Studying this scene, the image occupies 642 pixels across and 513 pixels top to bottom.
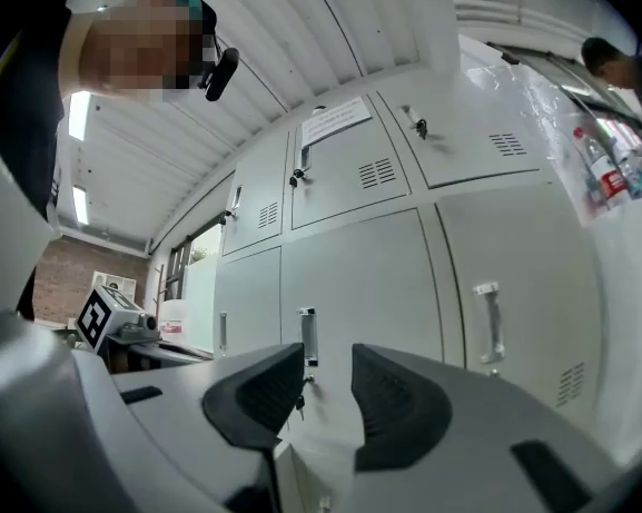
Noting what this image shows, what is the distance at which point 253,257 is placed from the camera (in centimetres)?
42.5

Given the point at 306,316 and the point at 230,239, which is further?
the point at 230,239

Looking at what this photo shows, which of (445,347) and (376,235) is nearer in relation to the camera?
(445,347)

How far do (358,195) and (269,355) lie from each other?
0.32 meters

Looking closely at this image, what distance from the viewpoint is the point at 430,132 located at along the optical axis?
0.28 m

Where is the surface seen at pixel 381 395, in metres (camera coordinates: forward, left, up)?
(0.070, -0.032, -0.074)

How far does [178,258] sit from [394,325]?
4102 mm

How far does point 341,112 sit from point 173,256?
4.37 metres

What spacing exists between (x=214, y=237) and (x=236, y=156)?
4.327 feet

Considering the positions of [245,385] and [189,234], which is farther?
[189,234]

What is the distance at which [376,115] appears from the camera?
0.36m

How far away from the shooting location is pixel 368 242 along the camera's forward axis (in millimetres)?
286

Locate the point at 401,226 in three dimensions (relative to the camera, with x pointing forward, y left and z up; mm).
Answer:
(265, -135, 52)

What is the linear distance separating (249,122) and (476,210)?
2.00 metres

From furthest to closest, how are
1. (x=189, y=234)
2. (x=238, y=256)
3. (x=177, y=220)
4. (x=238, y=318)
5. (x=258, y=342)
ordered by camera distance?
(x=189, y=234)
(x=177, y=220)
(x=238, y=256)
(x=238, y=318)
(x=258, y=342)

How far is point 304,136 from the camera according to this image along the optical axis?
0.47 meters

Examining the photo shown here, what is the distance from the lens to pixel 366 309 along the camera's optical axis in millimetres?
257

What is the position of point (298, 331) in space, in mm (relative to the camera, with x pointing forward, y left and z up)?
(306, 44, -144)

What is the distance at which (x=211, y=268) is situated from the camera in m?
2.06

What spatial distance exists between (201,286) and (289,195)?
7.900 ft

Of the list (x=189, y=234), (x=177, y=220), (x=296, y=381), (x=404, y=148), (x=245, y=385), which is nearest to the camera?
(x=245, y=385)

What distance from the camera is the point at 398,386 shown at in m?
0.06

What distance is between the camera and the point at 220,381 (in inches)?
1.84
